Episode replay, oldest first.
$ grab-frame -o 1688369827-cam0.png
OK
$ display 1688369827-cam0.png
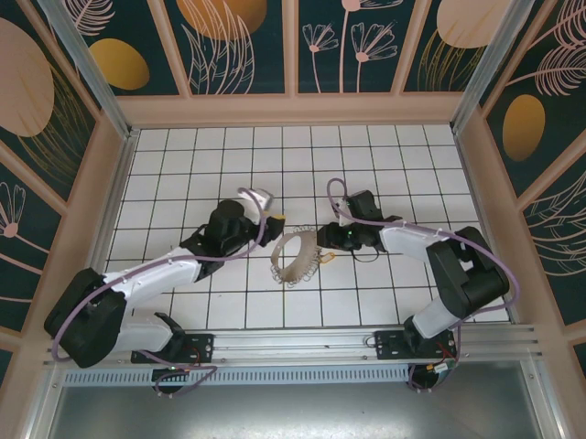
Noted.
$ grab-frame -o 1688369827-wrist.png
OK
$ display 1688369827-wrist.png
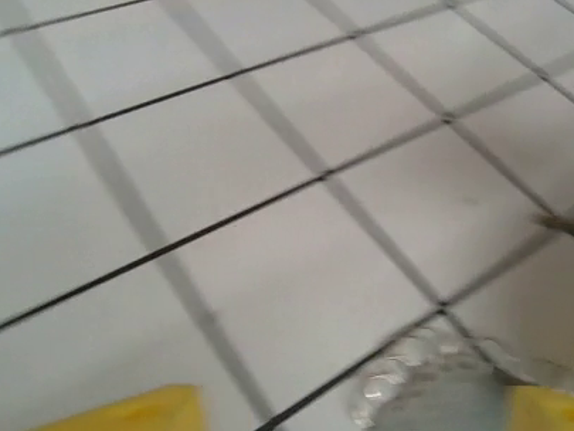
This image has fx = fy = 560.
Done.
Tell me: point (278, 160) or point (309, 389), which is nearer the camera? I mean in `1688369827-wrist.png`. point (309, 389)
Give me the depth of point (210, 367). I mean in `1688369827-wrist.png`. about 25.0 centimetres
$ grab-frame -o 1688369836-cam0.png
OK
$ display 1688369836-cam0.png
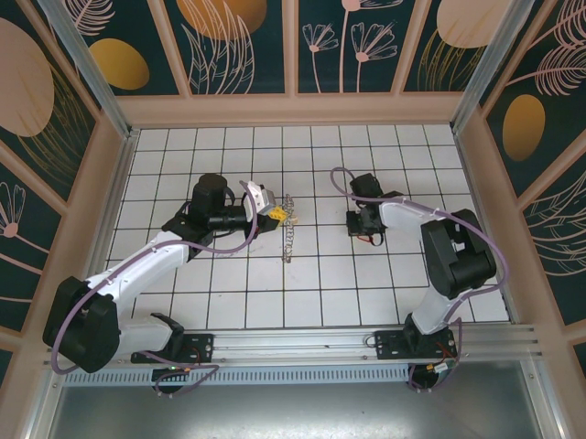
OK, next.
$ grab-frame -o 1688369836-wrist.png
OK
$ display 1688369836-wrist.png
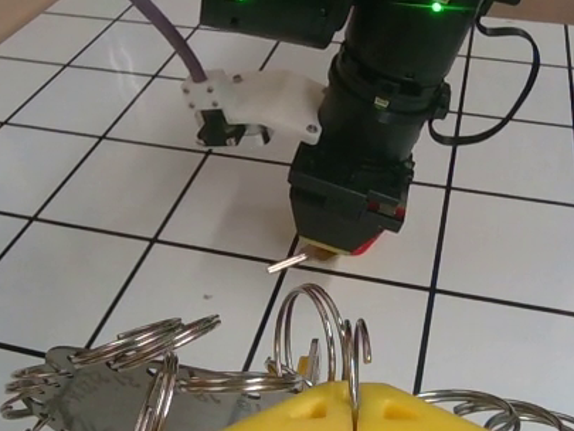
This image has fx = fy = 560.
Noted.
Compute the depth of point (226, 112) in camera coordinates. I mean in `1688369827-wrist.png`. about 34.7 centimetres
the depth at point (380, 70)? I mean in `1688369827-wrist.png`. about 38.4 centimetres
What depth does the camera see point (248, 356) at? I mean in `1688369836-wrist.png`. about 34.2 centimetres
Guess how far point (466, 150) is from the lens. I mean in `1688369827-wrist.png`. about 34.2 centimetres
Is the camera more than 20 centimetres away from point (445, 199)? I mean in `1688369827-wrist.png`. yep
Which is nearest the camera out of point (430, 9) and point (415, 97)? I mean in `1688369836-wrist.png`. point (430, 9)
